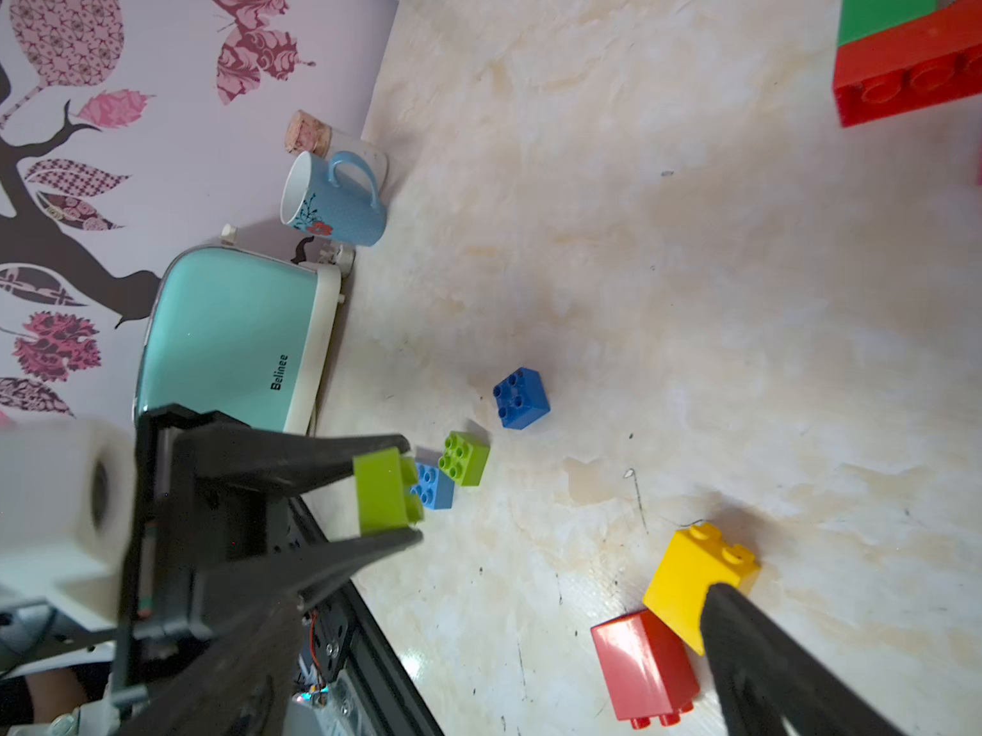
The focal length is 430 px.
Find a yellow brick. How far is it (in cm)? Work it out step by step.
Position in the image: (703, 561)
Opposite edges: (667, 624), (725, 542)
Apparent span = √((725 − 667)² + (624 − 542)²) = 100 px
Physical span ≈ 4.5 cm
Distance from the camera = focal length × physical span / apparent span = 430 × 4.5 / 100 = 19.4 cm
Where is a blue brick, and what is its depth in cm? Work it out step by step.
Position in the image: (519, 393)
Opposite edges: (512, 374), (528, 424)
Apparent span = √((528 − 512)² + (424 − 374)²) = 52 px
Physical span ≈ 3.6 cm
Distance from the camera = focal length × physical span / apparent span = 430 × 3.6 / 52 = 29.8 cm
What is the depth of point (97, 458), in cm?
11.7
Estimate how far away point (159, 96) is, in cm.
55.0
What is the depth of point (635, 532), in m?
0.252
